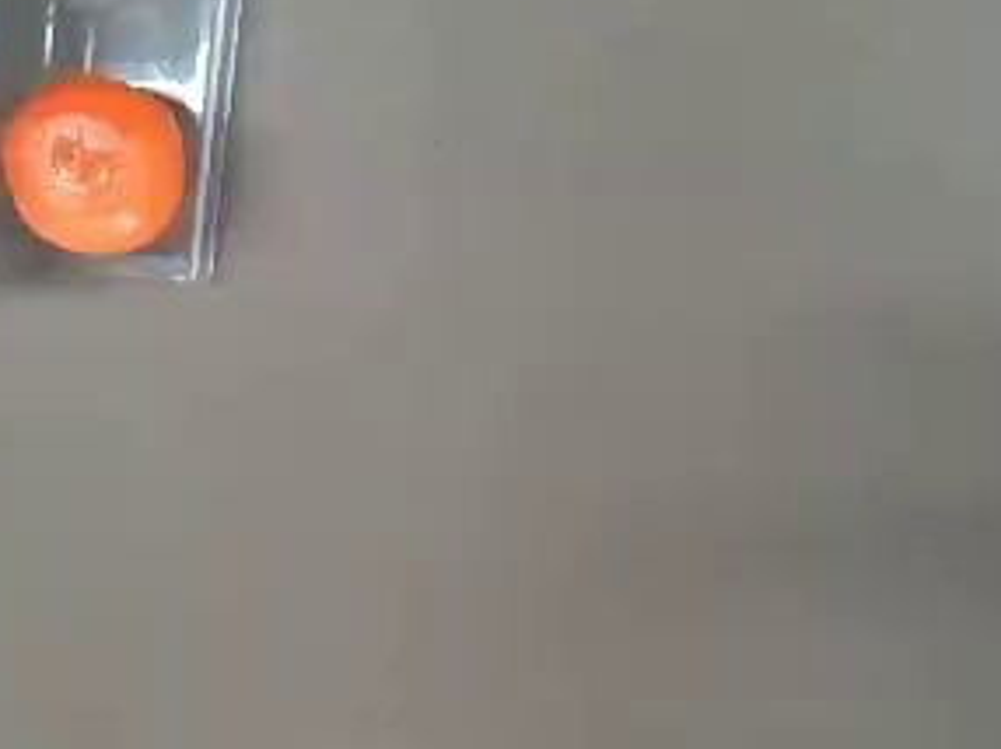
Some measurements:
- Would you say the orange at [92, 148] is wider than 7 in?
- no
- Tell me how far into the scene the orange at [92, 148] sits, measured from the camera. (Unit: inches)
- 21.9 in or so.
